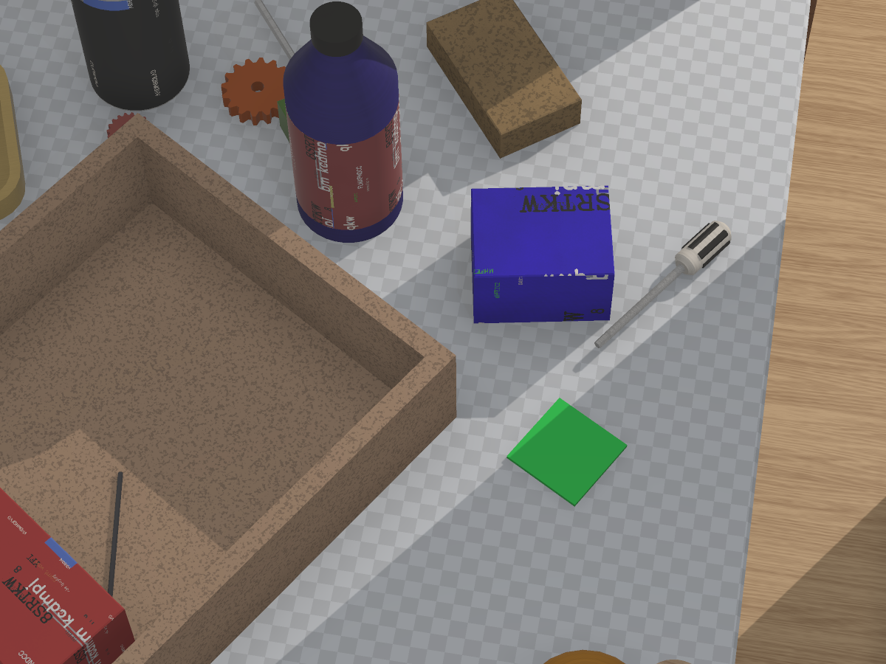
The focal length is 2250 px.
[INFO] the screwdriver @ (685, 264) distance from viewpoint (m): 1.39
[INFO] the box @ (541, 254) z distance from camera (m): 1.35
[INFO] nearer of the surface at (523, 445) and the surface at (872, 592): surface at (523, 445)
[INFO] the bottle @ (344, 128) depth (m): 1.31
